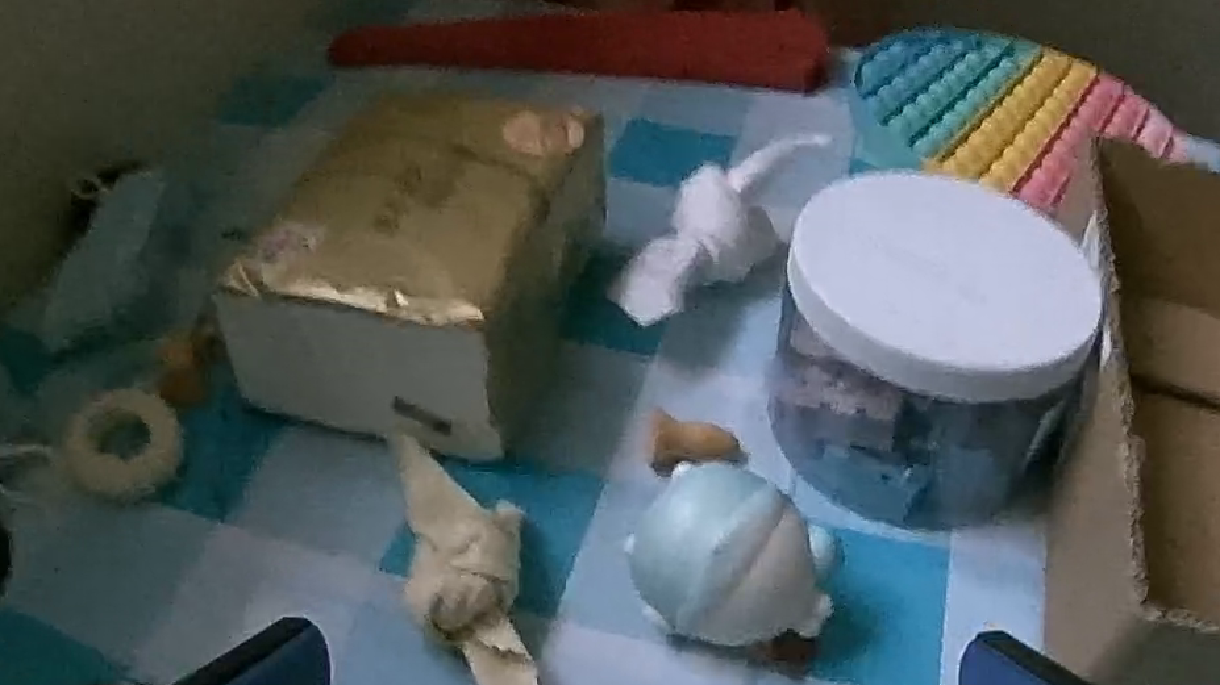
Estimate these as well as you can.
### Do you think the pale blue round squishy toy is narrow enough for the gripper fingers if they open to 10 centimeters?
[A] Yes
[B] No
[A] Yes

### In the wrist camera image, which vertical direction is the pale blue round squishy toy from the white cloth located at x=721, y=238? Choose down or up.
[A] down
[B] up
[A] down

### Does the white cloth located at x=721, y=238 have to move farther from or closer to the camera to get to the pale blue round squishy toy?
[A] closer
[B] farther
[A] closer

